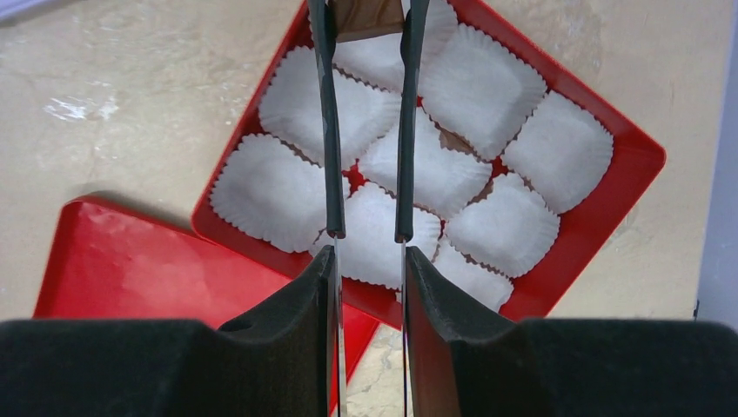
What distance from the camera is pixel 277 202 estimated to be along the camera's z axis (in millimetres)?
283

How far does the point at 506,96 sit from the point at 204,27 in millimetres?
208

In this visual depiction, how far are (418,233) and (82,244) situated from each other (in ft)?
0.81

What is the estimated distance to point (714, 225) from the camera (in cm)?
35.0

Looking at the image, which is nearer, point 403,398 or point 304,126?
point 304,126

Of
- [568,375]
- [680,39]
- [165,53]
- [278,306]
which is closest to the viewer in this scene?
[568,375]

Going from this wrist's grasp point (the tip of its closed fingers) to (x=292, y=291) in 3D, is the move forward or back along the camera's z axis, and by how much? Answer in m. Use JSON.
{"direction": "back", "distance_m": 0.053}

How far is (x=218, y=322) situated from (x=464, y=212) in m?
0.22

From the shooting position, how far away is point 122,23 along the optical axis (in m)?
0.24

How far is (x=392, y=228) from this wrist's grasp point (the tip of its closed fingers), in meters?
0.14

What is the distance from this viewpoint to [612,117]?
248mm

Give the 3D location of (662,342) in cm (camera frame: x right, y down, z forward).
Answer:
(2.5, 1.1, 3.3)

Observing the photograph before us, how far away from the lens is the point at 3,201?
26.2cm

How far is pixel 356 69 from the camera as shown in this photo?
0.822ft

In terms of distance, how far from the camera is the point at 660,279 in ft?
1.18

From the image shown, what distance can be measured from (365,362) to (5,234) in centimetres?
29.4

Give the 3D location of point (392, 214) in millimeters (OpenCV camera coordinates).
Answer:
(12, -1, 284)

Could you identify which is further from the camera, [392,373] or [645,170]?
[392,373]

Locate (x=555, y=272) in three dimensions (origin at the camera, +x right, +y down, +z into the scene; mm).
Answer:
(137, 44, 288)

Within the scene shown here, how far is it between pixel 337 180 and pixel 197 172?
0.585 ft

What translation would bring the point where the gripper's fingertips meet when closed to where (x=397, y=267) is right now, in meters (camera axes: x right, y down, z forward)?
(0.018, 0.026, 0.151)

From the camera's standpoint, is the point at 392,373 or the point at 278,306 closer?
the point at 278,306

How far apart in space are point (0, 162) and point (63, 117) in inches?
2.12

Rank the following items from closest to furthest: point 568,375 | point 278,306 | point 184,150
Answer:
1. point 568,375
2. point 278,306
3. point 184,150

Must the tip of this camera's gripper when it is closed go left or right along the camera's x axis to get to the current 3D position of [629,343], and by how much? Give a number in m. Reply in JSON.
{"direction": "right", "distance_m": 0.024}

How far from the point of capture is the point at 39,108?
0.25 meters

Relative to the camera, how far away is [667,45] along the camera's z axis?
0.946 feet
